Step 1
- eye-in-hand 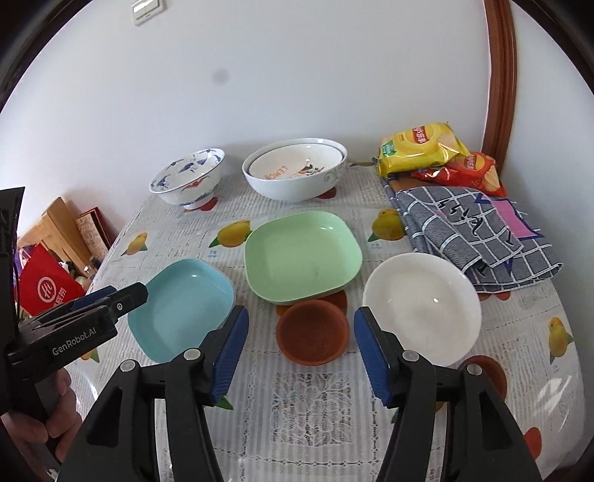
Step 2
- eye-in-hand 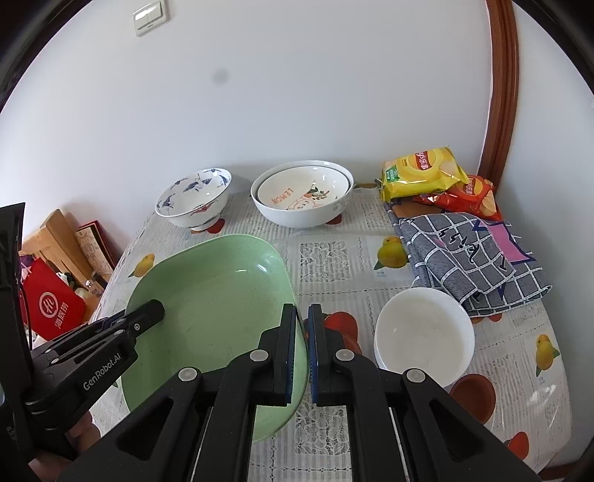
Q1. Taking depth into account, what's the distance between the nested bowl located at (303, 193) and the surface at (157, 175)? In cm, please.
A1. 40.2 cm

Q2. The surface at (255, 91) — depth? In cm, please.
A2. 39.0 cm

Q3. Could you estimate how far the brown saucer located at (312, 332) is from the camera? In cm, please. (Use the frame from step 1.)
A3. 22.7 cm

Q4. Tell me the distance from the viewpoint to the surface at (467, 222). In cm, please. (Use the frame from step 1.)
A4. 27.9 cm

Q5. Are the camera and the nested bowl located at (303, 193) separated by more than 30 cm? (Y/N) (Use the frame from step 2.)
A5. Y

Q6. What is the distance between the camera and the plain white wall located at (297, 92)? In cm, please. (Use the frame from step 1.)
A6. 40.6 cm

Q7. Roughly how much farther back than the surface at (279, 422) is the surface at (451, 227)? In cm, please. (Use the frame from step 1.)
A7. 6.0 cm

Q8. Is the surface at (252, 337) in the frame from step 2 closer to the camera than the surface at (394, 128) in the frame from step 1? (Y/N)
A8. Y

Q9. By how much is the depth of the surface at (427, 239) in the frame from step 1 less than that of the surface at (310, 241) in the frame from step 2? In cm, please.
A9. 13.8 cm

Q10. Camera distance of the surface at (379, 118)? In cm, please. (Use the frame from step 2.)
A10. 43.0 cm

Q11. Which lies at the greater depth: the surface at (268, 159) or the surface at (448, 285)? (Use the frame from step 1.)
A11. The surface at (268, 159)

